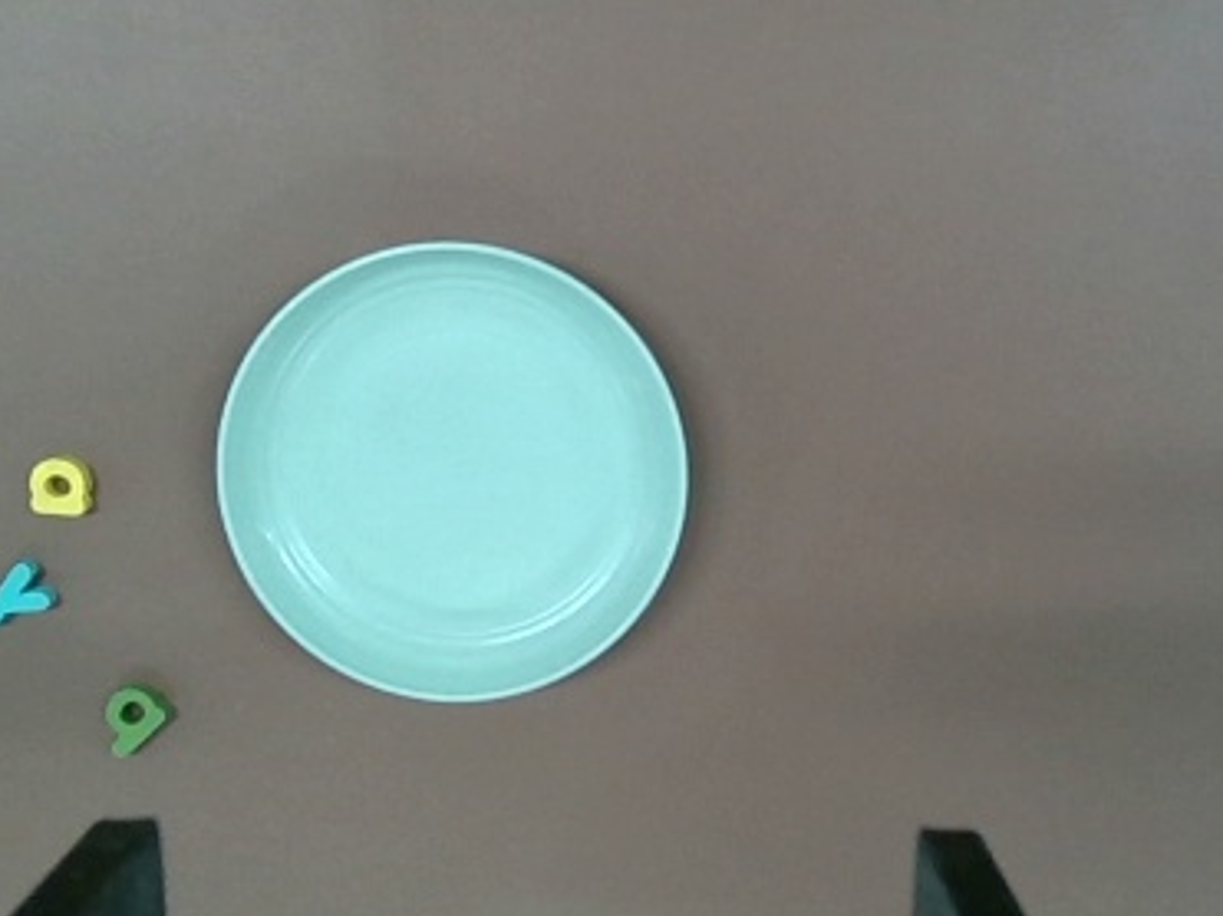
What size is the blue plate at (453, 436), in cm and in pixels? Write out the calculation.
Real size ≈ 19.7 cm
Edges: (219, 472), (687, 472)
Size in pixels = 687 - 219 = 468 px
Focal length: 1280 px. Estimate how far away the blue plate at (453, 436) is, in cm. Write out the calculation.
Depth = focal length × real size / size in pixels = 1280 × 19.7 / 468 = 53.9 cm
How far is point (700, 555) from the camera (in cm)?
56.5
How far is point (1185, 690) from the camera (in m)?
0.571
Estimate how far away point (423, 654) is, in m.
0.562
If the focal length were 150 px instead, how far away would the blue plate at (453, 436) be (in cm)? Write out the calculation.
Depth = focal length × real size / size in pixels = 150 × 19.7 / 468 = 6.3 cm
